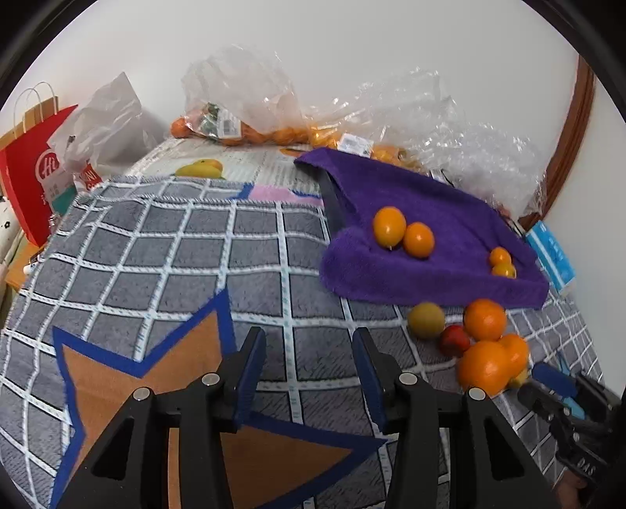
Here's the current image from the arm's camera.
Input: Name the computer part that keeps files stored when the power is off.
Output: The storage drive, such as an SSD or hard disk
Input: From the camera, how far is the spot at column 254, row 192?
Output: 233 millimetres.
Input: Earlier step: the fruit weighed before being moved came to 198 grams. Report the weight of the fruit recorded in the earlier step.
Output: 198 grams
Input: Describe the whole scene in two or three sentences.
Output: A grey checked cover with a brown, blue-edged star shape is spread out in front of black gripper fingers. Round orange fruits and a few other small fruits sit on the cover and on a purple cloth. Clear plastic bags with more orange produce lie at the back, and a red paper bag stands on the left.
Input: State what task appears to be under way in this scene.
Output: A robot seems to be sorting or moving small fruits between the checked cover and the purple cloth.
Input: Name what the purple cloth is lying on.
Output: The grey checked cover
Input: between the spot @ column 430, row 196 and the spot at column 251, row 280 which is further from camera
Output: The spot @ column 430, row 196.
